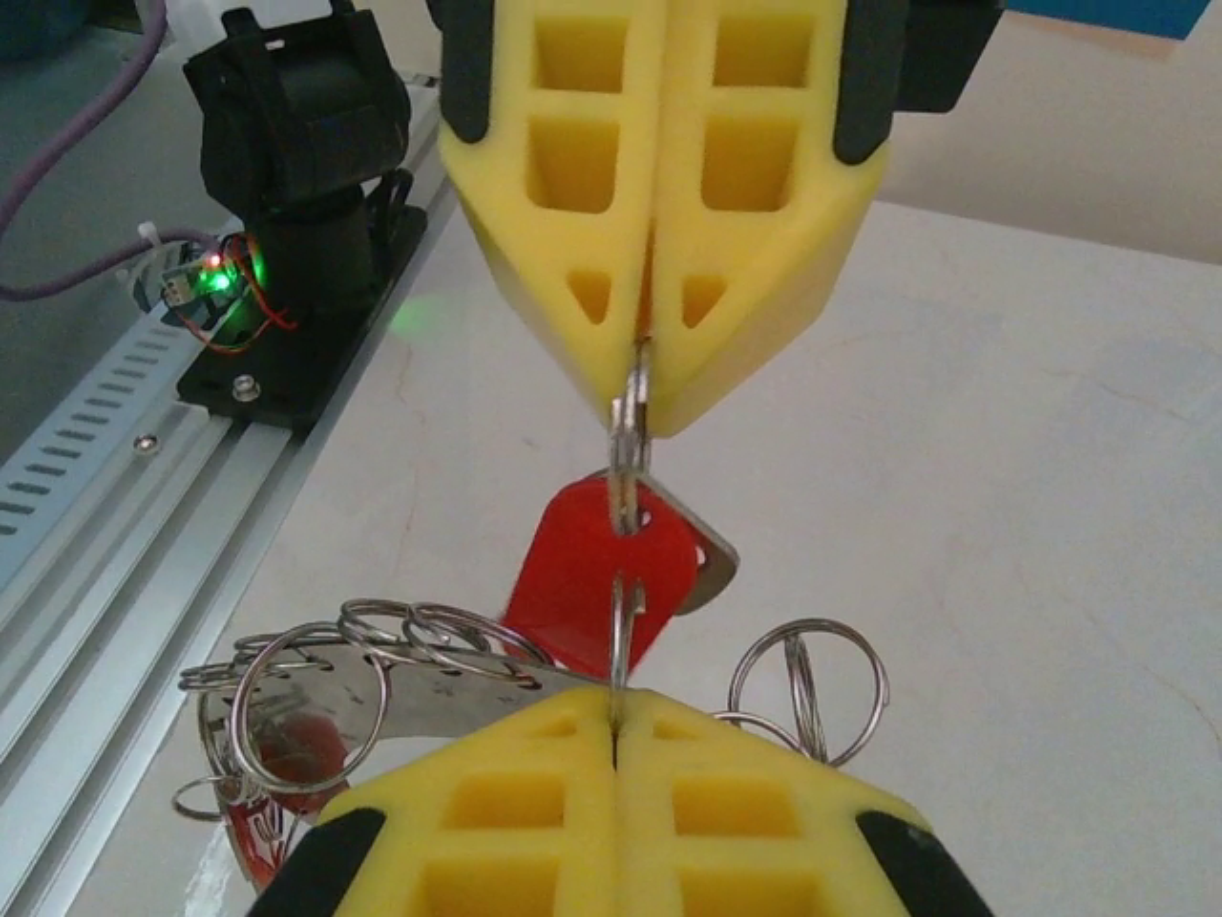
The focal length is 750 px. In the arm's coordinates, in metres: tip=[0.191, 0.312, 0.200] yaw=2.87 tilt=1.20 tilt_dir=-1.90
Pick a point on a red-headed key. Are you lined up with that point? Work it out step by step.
Red-headed key: at (592, 564)
Going straight down, the gripper lands: below the picture
Error right in the picture ≈ -0.004 m
Error up in the picture ≈ 0.020 m
Picture right, in the arm's axes = (cos(yaw), sin(yaw)) = (cos(2.87), sin(2.87)) = (-0.963, 0.268)
Picture up, in the arm's axes = (-sin(yaw), cos(yaw)) = (-0.268, -0.963)
Move = error right × picture right + error up × picture up = -0.004 × (-0.963, 0.268) + 0.020 × (-0.268, -0.963) = (-0.002, -0.020) m
Goal = tip + move = (0.191, 0.312) + (-0.002, -0.020) = (0.189, 0.292) m
Length of the move = √((-0.002)² + (-0.020)²) = 0.02010 m
Lined up (within 0.02 m)? 0.02010 ≥ 0.02, so no
